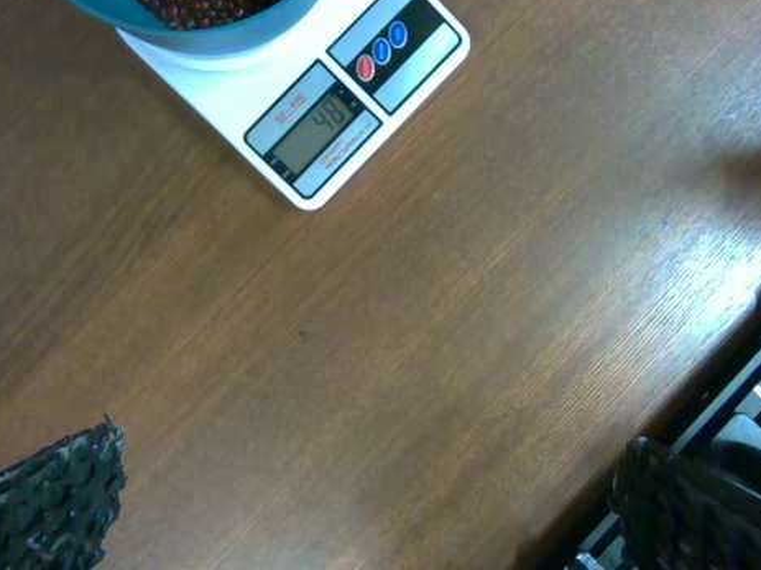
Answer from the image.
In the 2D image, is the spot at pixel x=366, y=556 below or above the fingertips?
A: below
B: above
A
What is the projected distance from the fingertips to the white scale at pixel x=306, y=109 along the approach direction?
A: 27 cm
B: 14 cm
A
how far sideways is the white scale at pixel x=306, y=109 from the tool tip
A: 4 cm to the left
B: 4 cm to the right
A
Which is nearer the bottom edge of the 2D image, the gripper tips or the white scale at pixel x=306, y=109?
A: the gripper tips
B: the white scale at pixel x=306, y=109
A
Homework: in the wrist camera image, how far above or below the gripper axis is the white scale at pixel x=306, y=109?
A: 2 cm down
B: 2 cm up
B
